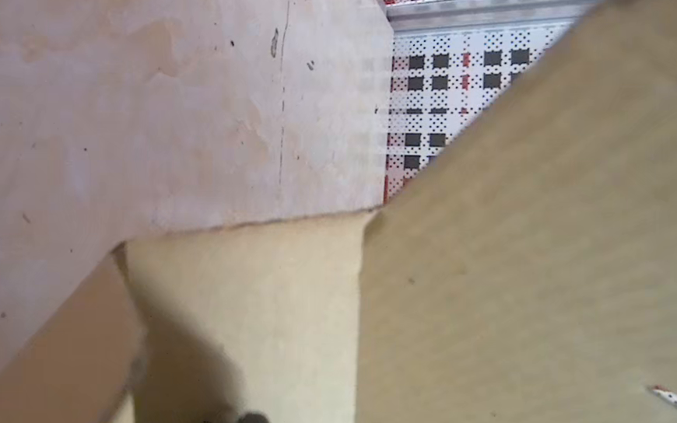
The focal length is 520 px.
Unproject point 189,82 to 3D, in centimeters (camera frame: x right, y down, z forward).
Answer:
(-8.4, -6.8, 28.1)

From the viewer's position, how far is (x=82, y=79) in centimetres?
20.5

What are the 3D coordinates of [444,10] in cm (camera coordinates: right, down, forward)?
(14.5, -27.0, 76.8)

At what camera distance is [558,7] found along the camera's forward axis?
73.4 centimetres

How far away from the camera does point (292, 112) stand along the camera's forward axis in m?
0.43

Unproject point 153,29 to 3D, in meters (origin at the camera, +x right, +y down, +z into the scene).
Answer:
(-0.093, -0.086, 0.247)

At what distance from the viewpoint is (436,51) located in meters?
0.79

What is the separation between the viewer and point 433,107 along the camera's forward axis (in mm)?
792

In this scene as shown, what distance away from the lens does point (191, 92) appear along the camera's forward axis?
28.4 cm

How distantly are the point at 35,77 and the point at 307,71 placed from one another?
0.957ft

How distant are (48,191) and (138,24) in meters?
0.09

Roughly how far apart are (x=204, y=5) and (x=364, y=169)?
0.37 meters

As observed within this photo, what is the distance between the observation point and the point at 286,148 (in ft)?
1.38

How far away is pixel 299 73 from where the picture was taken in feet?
1.42

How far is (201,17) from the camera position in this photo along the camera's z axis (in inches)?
11.37
